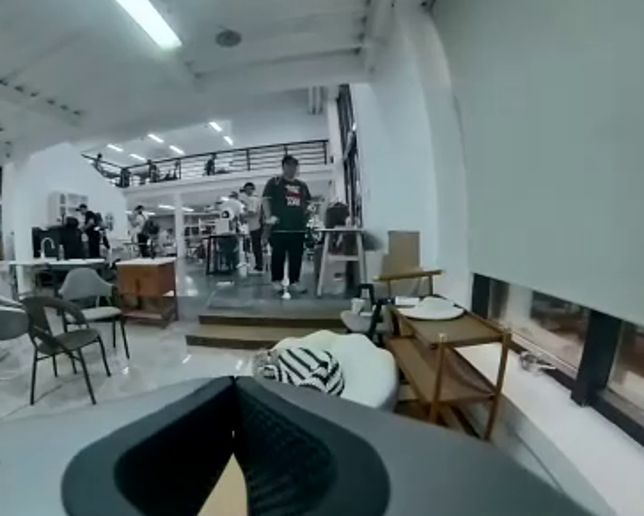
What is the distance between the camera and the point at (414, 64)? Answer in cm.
153.1 cm

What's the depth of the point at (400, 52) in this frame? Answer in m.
1.677 m

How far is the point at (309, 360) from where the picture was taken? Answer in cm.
134.6 cm

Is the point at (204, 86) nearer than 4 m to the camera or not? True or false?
True

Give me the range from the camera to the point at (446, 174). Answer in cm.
159.7 cm

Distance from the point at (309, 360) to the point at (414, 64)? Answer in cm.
186.9 cm

